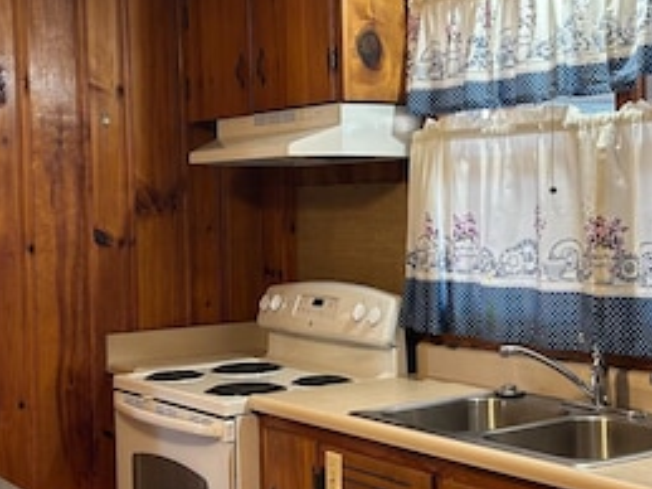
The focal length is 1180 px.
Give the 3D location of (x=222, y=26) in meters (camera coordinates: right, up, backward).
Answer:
(-0.34, 0.71, -3.87)

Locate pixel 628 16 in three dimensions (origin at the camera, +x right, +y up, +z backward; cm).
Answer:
(69, 52, -269)

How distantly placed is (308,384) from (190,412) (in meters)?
0.35

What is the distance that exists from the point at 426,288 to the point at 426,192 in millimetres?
270

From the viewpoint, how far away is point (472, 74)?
3146mm

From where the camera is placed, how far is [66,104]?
3.92 m

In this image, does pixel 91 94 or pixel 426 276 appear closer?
pixel 426 276

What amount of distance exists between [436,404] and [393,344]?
0.49m

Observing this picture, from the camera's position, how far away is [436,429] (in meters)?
2.86

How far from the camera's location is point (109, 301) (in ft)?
13.1

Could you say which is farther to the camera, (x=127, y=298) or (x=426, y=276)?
(x=127, y=298)

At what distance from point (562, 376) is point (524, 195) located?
0.47m

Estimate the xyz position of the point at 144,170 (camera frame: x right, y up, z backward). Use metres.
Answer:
(-0.62, 0.26, -4.06)

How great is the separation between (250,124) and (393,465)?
146cm

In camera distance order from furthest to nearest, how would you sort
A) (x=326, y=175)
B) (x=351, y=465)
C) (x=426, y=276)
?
(x=326, y=175) → (x=426, y=276) → (x=351, y=465)

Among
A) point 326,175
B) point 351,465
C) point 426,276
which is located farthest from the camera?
point 326,175

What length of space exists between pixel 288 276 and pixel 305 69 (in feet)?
3.15

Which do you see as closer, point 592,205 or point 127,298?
point 592,205

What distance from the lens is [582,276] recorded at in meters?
2.87

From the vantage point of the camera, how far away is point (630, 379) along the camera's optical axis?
2773 mm

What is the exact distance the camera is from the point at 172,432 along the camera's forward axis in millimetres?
3404

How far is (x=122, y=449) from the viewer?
3.75 m

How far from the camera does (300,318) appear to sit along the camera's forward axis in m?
3.73
